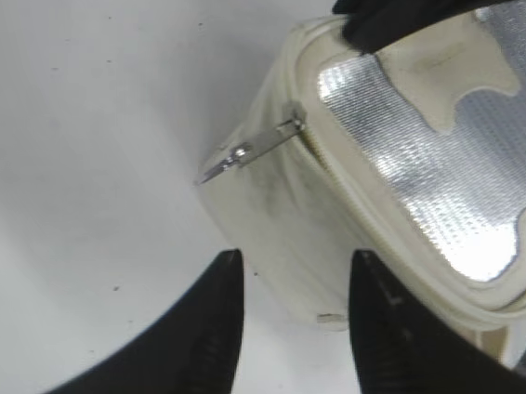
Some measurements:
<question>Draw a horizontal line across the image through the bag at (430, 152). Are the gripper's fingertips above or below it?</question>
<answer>below</answer>
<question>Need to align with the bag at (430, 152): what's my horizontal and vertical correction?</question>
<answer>57 millimetres right; 8 millimetres up</answer>
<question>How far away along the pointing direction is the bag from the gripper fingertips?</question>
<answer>82 millimetres</answer>
